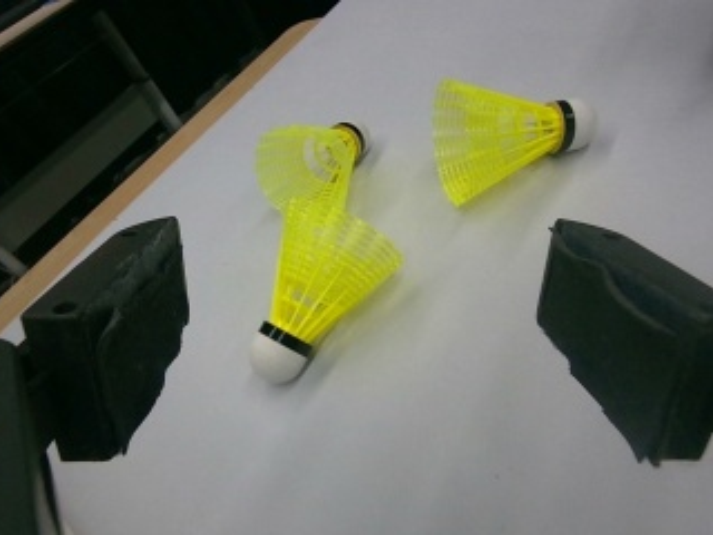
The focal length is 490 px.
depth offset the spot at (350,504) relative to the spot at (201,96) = -164.0cm
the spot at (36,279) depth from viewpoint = 41.2cm
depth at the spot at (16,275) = 144.2cm
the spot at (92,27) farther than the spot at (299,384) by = 131.5cm
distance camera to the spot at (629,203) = 23.2cm
